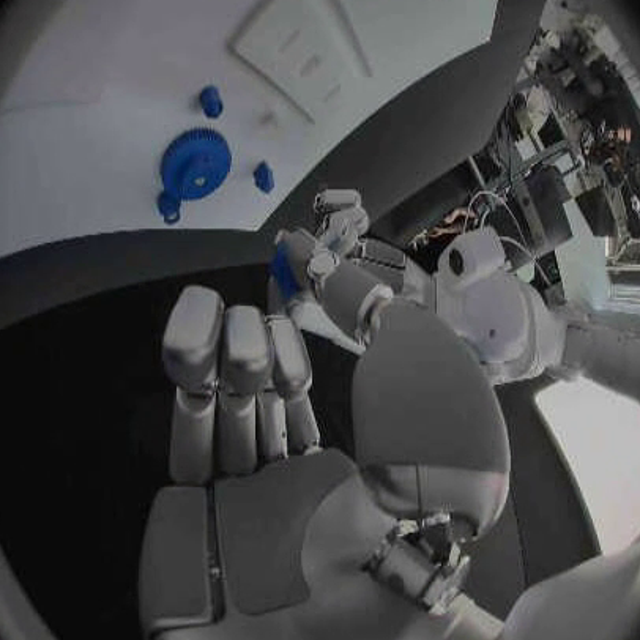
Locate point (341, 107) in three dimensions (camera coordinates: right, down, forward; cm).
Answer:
(2.1, -17.4, 17.5)

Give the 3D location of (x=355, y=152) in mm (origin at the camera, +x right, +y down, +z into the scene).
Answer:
(51, -196, 270)

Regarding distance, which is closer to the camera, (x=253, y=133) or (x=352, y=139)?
(x=253, y=133)

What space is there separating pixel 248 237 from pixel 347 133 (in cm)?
20.5

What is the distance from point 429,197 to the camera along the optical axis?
1.19 meters

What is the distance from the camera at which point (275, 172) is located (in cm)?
22.5

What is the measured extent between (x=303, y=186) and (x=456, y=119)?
0.29 meters

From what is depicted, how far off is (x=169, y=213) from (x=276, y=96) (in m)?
0.12

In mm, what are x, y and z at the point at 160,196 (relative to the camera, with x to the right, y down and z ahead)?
(-145, -91, 148)

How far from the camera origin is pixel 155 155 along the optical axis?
115 mm

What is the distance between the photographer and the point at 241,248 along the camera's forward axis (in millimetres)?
360

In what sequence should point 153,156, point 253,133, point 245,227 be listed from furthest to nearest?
1. point 245,227
2. point 253,133
3. point 153,156

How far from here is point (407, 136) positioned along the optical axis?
0.915 ft

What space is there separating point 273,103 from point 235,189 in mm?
96

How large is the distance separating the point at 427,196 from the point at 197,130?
142.8 centimetres

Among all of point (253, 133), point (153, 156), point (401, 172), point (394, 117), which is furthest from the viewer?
point (401, 172)

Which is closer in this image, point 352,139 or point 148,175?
point 148,175

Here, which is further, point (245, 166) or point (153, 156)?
point (245, 166)

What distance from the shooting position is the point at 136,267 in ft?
0.68

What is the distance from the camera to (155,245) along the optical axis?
20.3 cm

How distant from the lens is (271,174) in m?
0.20

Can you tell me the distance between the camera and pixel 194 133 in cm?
12.1

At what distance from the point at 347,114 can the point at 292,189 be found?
0.12 m
